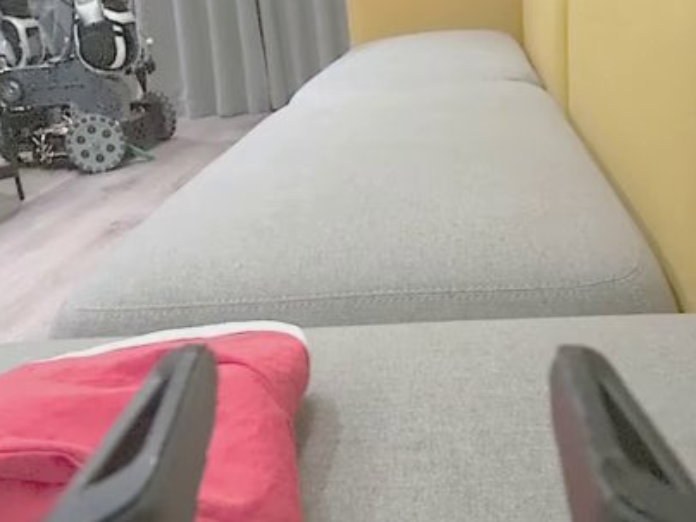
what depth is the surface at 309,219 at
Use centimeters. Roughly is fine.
83 centimeters
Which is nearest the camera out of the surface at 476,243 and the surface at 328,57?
The surface at 476,243
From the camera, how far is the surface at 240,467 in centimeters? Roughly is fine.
31 centimeters
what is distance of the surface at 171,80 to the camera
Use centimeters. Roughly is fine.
397 centimeters
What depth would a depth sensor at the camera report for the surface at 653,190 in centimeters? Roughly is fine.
83 centimeters
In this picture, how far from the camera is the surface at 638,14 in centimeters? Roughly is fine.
92 centimeters
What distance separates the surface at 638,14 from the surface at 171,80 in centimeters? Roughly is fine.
329 centimeters
